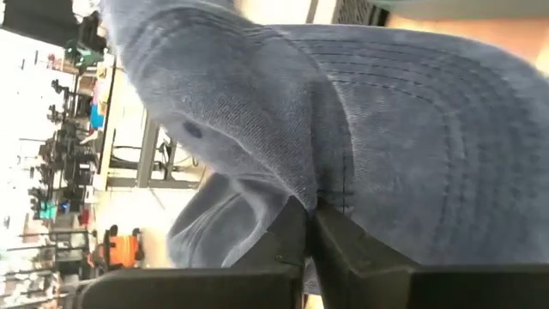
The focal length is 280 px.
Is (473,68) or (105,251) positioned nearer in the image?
(473,68)

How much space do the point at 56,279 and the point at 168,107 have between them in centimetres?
581.3

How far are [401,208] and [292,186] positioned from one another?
0.166 ft

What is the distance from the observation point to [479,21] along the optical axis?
10.73 inches

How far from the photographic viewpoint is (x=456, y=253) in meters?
0.11

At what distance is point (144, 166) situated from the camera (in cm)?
276.8

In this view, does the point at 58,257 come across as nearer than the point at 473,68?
No

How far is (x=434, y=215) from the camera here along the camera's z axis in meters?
0.11

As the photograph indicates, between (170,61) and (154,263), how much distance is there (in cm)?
392.4

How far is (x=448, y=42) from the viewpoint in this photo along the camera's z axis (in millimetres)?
117

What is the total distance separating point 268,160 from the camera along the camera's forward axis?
0.318ft

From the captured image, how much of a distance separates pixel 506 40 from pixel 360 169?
254 millimetres

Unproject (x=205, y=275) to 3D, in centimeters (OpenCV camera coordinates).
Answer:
(-0.9, 1.5, 3.5)

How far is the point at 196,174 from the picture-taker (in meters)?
2.94

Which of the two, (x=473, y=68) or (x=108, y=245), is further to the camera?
(x=108, y=245)

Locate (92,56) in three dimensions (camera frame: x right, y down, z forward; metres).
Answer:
(-1.716, -0.942, 2.559)

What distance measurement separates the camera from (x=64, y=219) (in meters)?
4.26

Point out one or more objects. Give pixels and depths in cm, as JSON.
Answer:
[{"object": "crown", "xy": [232, 86], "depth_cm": 10.1}]
